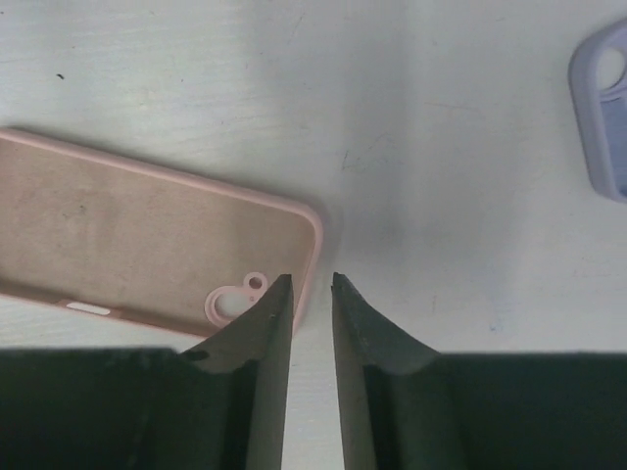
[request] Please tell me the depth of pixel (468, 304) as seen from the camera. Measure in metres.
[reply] 0.197
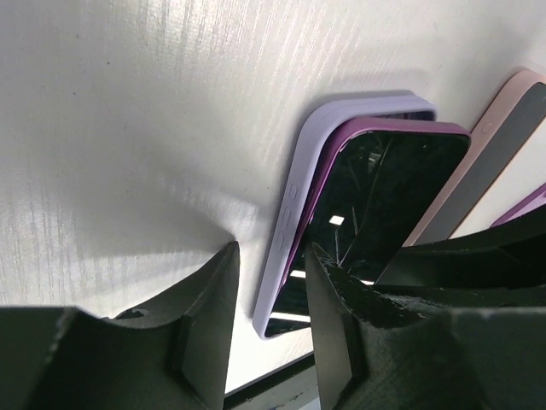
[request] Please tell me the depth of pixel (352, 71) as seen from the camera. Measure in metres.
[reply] 0.119
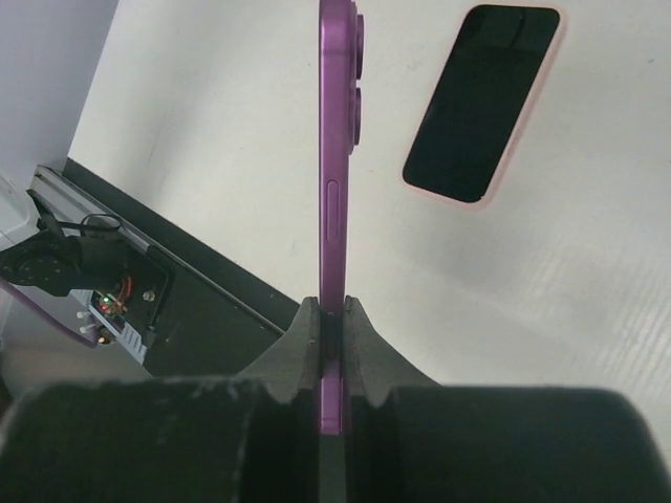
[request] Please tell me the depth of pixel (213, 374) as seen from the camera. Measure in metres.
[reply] 0.413
